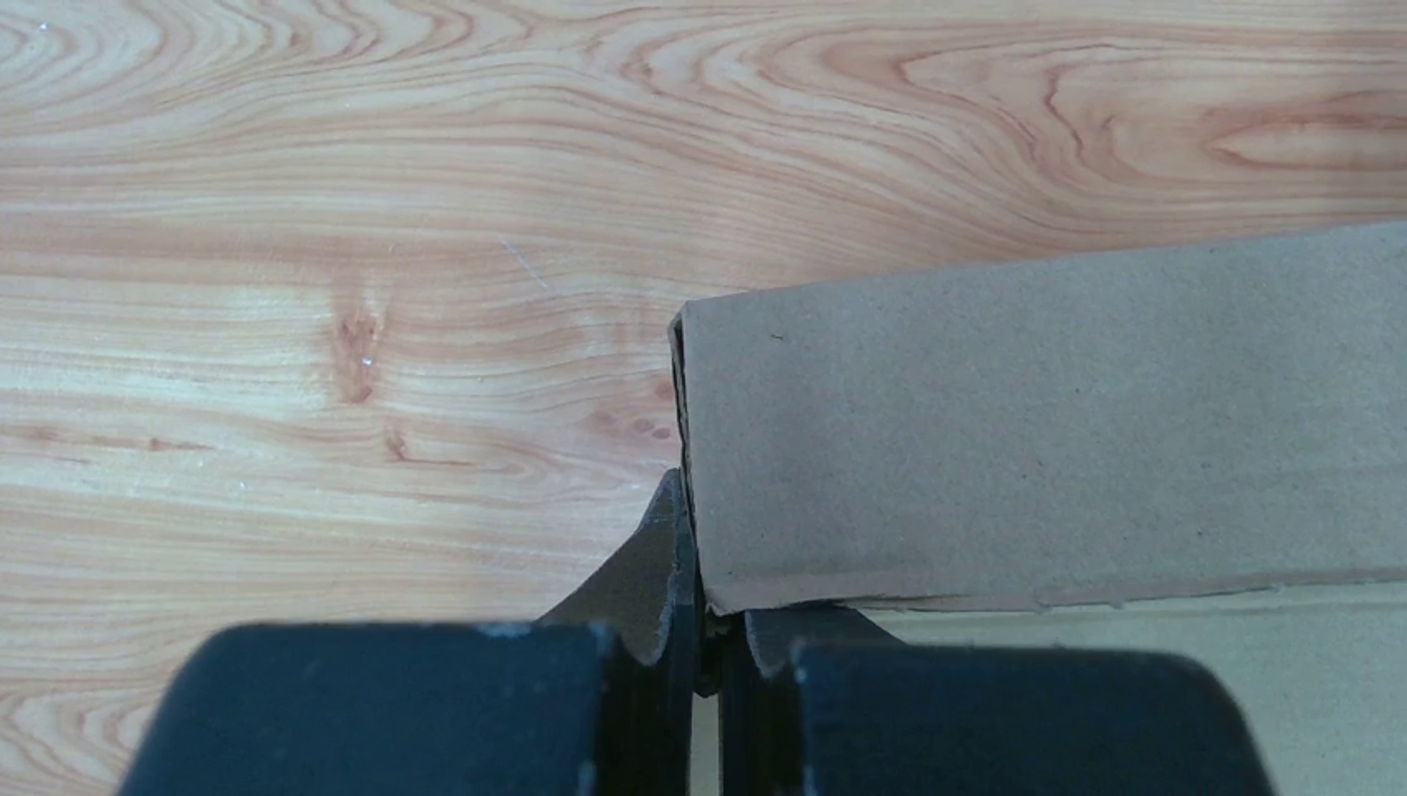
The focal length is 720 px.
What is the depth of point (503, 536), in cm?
19.7
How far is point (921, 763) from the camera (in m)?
0.029
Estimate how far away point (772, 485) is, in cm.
9.1
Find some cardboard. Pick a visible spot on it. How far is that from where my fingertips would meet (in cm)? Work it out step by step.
Where the fingertips would meet: at (709, 488), depth ~ 14.9 cm
Cardboard: at (1097, 427), depth ~ 8.8 cm
Forward = object depth - fingertip depth = 8.8 - 14.9 = -6.1 cm
Right of the fingertips ~ 4.9 cm
Down from the fingertips ~ -1.5 cm
Total distance = sqrt(forward**2 + right**2 + down**2) = sqrt((-6.1)**2 + 4.9**2 + (-1.5)**2) = 8.0 cm
